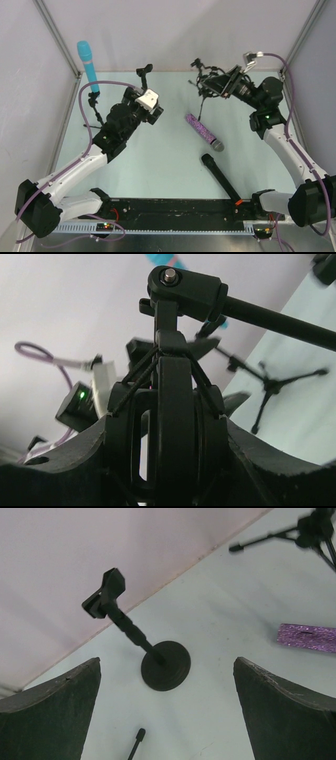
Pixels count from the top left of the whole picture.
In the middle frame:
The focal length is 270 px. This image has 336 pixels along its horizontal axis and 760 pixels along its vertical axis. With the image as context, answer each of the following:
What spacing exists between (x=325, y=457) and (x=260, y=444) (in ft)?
1.519

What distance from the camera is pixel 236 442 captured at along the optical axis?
0.089m

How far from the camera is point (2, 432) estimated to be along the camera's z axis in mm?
820

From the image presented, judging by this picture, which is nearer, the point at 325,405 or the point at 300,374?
the point at 325,405

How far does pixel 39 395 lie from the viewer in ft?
2.630

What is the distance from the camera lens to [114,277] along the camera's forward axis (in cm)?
72.6

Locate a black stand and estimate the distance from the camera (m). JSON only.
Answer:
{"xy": [188, 287], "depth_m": 0.153}

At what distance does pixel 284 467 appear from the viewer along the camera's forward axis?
0.062m

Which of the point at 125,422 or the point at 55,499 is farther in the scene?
the point at 125,422

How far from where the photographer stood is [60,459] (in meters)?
0.071

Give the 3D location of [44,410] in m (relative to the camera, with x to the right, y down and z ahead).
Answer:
(-0.381, 0.094, 0.821)

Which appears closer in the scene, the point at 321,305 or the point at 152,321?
the point at 321,305

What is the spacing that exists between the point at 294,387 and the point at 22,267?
736mm

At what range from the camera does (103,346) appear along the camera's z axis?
0.786 m

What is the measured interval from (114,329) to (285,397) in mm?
492

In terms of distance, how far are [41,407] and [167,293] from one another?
30.78 inches

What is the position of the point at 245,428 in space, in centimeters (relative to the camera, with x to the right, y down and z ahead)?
(19.7, 12.2, 67.2)

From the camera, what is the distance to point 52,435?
0.854 meters
